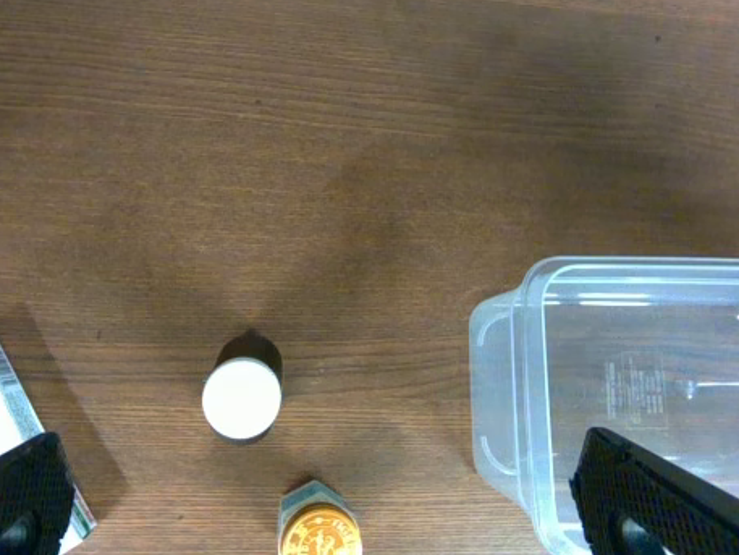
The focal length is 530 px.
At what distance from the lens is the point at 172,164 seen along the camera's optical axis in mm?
317

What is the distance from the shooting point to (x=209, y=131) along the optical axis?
12.81 inches

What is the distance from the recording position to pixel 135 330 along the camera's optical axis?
11.72 inches

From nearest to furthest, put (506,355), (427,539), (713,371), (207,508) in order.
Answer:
(207,508)
(427,539)
(506,355)
(713,371)

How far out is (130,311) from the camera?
29.9 centimetres

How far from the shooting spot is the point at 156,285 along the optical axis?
0.30 metres

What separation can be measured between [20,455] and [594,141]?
0.38m

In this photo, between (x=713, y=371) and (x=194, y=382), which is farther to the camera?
(x=713, y=371)

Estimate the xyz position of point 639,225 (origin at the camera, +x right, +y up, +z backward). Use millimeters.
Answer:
(183, 35, -372)

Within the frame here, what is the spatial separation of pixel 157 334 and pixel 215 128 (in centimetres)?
13.3

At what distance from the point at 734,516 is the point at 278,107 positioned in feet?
1.05

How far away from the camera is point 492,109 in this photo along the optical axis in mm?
365

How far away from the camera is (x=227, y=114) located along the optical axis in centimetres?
32.9

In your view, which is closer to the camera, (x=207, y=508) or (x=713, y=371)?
(x=207, y=508)

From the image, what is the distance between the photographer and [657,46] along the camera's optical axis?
399 millimetres

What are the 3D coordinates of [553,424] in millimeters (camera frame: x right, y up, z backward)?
(114, -92, -337)

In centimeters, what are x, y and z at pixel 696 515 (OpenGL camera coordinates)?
(4.1, -3.0, -7.0)

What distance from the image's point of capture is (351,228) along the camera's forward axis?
1.091ft

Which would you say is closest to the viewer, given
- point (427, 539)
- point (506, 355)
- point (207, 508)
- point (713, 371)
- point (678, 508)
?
point (678, 508)

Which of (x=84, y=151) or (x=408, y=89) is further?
(x=408, y=89)

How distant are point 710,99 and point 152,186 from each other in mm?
398

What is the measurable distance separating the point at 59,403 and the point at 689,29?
19.78 inches

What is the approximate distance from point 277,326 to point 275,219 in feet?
0.22
